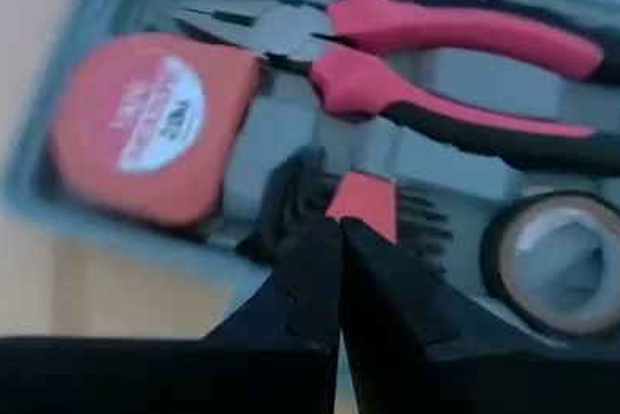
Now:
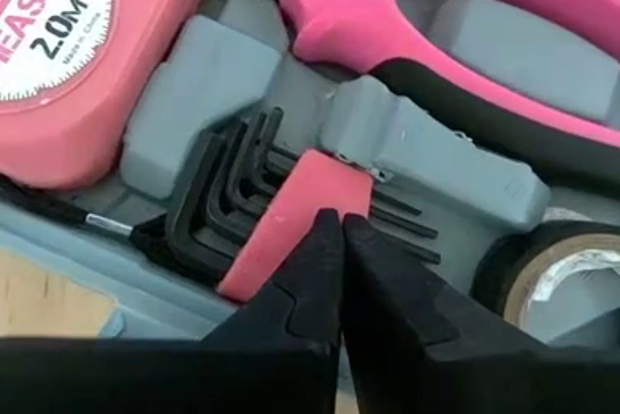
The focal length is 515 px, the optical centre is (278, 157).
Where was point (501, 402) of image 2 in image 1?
on the gripper
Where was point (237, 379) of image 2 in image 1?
on the gripper
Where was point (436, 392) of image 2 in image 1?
on the gripper
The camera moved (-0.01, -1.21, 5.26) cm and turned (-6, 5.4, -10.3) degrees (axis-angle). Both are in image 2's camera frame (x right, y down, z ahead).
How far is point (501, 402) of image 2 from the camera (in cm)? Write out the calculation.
Same point in image 1: it moves with the camera, so can't triangulate
Depth by eye ~ 4.0 cm
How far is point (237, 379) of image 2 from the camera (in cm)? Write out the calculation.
Same point in image 1: it moves with the camera, so can't triangulate
Depth by eye ~ 3.5 cm
